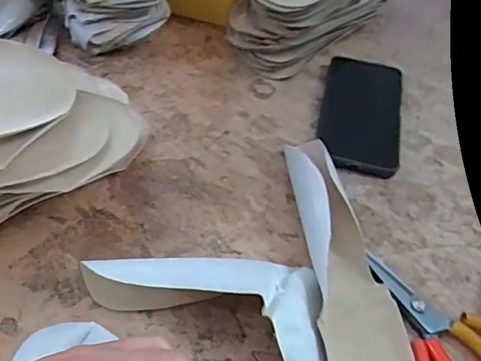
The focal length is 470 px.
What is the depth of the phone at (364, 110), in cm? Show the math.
Opposite edges: (359, 60), (359, 173)
Actual span across the line of sight ~ 11.6 cm
Span in pixels = 173 - 60 = 113 px
Distance = focal length * actual span / span in pixels = 470 * 11.6 / 113 = 48.2 cm
